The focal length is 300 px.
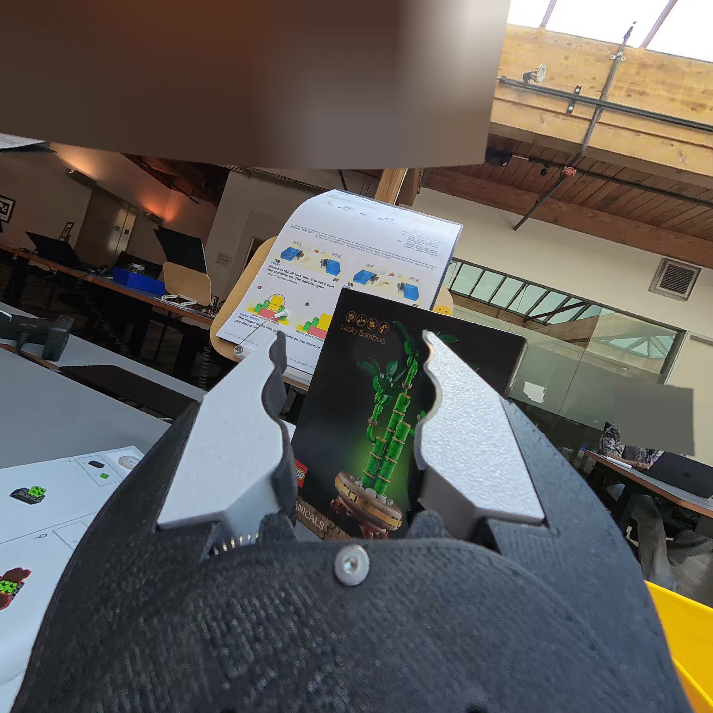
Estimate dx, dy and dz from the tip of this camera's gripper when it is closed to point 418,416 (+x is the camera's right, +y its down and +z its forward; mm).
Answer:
(59, 68, 123)

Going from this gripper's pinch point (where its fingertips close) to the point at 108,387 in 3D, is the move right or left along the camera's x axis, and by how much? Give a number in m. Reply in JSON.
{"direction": "left", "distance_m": 0.406}

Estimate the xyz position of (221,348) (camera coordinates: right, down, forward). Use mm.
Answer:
(-205, -12, 454)

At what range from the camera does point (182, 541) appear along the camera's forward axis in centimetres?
5.7

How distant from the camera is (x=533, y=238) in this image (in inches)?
149.44

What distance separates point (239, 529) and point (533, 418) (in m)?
4.531

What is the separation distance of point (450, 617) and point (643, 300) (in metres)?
5.053

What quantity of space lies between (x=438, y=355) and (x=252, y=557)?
0.276ft

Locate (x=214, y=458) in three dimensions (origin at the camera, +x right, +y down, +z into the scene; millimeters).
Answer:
(-35, 25, 73)

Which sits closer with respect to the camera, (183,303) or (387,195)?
(183,303)

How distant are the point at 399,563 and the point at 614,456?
313.4 cm

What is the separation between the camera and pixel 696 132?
2419 mm

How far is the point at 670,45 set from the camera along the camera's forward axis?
2.503 m

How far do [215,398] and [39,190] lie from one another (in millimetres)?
7347

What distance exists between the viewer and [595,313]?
377.5 cm

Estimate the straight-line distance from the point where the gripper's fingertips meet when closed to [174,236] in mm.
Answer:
2157

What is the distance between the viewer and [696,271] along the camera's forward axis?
3542 millimetres

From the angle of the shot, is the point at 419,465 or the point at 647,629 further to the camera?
the point at 419,465

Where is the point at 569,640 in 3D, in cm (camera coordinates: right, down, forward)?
(3.0, 4.0, 4.2)

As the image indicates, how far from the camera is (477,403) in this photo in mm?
89

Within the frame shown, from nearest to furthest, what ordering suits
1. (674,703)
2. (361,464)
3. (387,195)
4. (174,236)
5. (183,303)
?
1. (674,703)
2. (361,464)
3. (174,236)
4. (183,303)
5. (387,195)

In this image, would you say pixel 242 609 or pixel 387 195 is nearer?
pixel 242 609

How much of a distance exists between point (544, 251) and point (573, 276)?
1.533 ft

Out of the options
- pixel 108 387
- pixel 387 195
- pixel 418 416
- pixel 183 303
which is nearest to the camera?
pixel 418 416

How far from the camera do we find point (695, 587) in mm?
2445

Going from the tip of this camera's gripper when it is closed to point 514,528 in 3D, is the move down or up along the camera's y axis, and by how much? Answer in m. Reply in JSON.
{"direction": "down", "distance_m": 0.047}

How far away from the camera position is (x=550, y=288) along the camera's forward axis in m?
3.789
